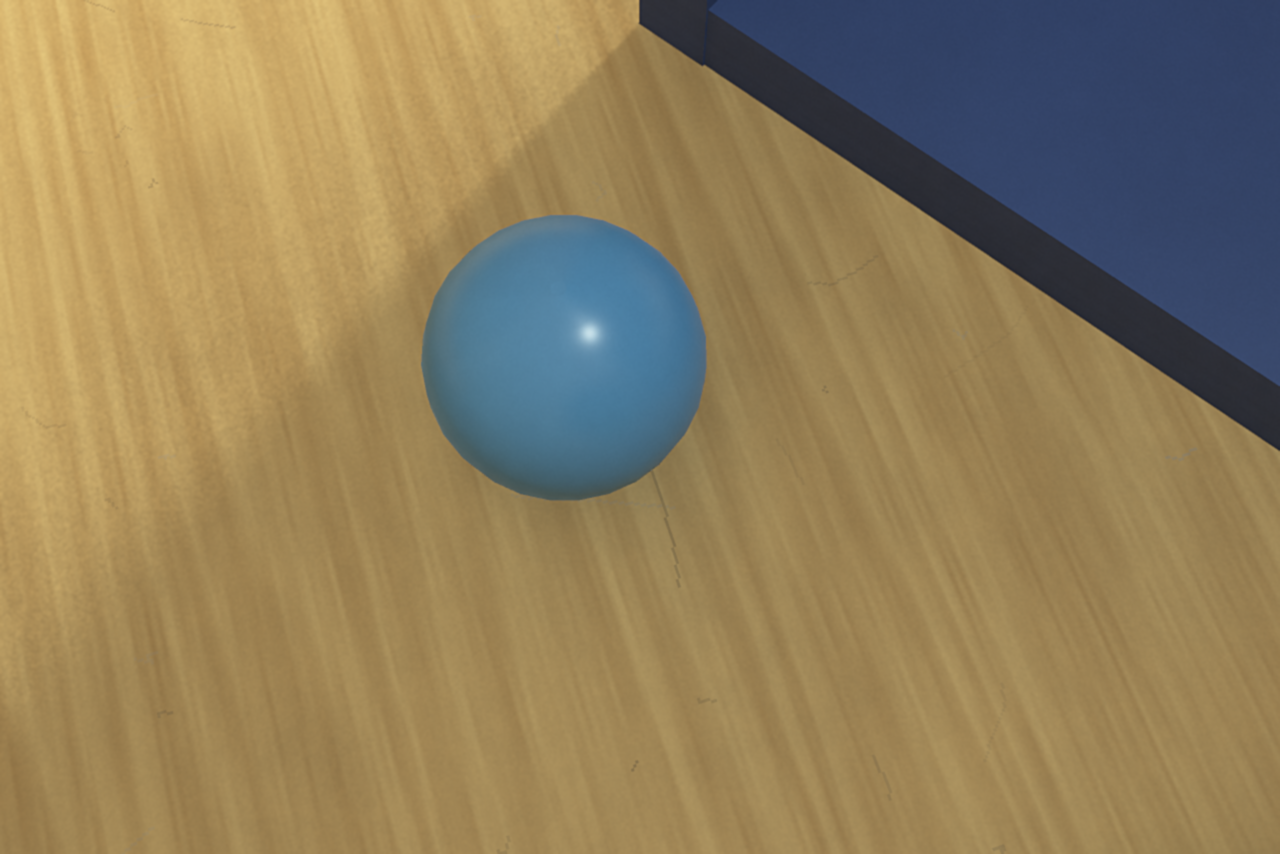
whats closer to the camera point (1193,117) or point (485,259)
point (485,259)

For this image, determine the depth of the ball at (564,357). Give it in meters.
0.201 metres

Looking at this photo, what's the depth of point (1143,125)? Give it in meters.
0.248 metres

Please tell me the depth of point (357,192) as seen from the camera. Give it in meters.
0.259 metres

